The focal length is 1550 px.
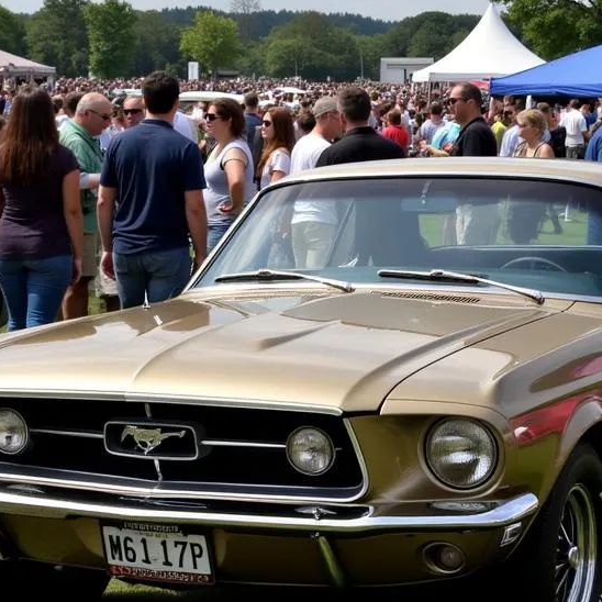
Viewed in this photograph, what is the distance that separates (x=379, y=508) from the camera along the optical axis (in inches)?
169

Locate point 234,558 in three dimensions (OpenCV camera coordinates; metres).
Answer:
(-0.19, 0.73, 4.43)

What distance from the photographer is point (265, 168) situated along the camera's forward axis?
11222 millimetres

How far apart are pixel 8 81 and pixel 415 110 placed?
1121cm

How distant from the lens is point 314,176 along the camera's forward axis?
6.33 meters

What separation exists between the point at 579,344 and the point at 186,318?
1354 millimetres

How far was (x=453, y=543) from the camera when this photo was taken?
169 inches

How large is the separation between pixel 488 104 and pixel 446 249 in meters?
36.1

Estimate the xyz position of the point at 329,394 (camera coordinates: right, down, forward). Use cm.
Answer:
(8, 26, 431)

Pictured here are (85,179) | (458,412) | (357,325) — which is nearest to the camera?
(458,412)

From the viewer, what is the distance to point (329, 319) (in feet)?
16.9

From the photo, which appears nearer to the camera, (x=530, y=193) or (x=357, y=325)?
(x=357, y=325)

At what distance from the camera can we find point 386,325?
5029 mm

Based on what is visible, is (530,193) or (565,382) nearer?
(565,382)

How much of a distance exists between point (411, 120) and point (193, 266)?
98.9ft

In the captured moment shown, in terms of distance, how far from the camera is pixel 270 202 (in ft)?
21.0

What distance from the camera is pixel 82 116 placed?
1160 cm

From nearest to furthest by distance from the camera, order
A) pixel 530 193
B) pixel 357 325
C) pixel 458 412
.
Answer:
pixel 458 412 → pixel 357 325 → pixel 530 193

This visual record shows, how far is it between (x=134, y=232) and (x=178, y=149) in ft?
1.61

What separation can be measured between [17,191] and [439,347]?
438cm

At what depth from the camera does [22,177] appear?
27.8 feet

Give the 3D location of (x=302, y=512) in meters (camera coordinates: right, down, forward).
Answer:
(0.00, 0.59, 4.32)

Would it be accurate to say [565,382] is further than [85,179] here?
No
